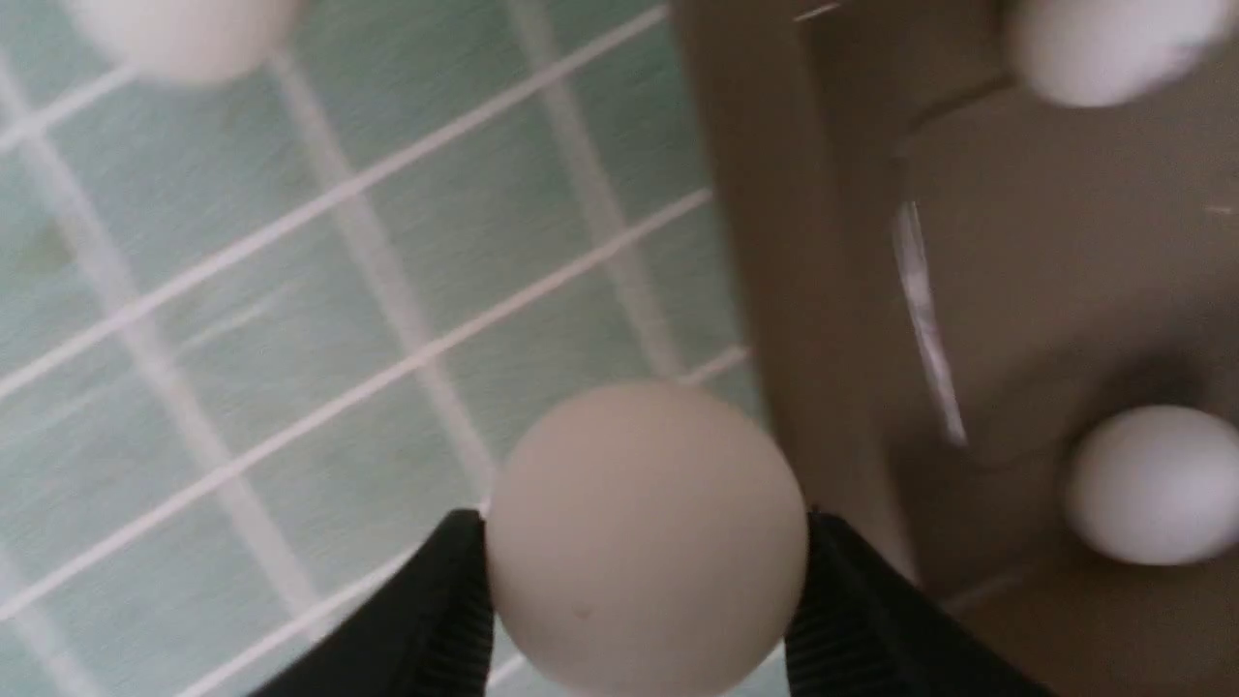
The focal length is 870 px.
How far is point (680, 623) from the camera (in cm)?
9.6
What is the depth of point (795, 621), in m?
0.109
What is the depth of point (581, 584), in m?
0.097
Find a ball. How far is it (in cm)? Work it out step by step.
Location: (647, 526)
Edges: (487, 540), (806, 540)
Span in the image = 806 - 487 = 319 px
Actual span ≈ 3.7 cm
Distance from the camera = focal length * actual span / span in the image = 870 * 3.7 / 319 = 10.1 cm
